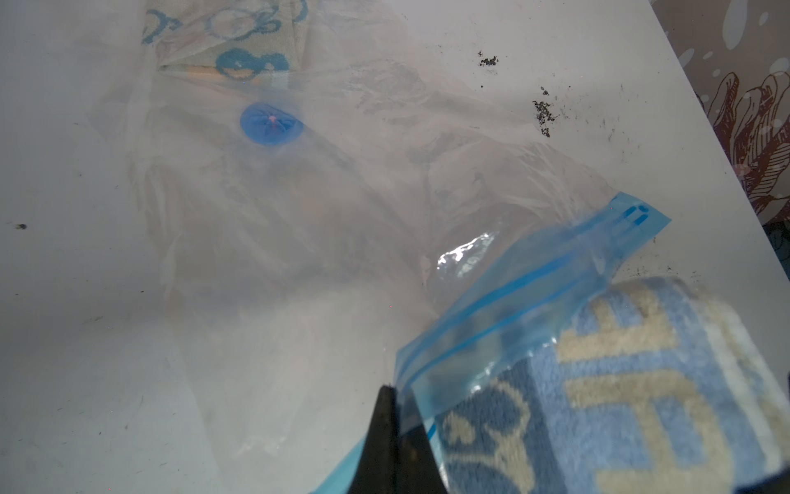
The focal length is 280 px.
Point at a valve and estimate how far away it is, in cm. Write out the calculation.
Position in the image: (272, 124)
Opposite edges: (241, 113), (295, 139)
Size in the image = √((295 − 241)² + (139 − 113)²) = 60 px
Real size ≈ 5.4 cm
Distance = focal length × real size ÷ size in the image = 280 × 5.4 ÷ 60 = 25.2 cm
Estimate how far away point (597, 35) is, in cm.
40.3
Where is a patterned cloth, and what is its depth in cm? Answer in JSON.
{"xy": [231, 46], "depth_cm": 27.6}
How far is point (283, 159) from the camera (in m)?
0.260
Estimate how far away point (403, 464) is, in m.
0.065
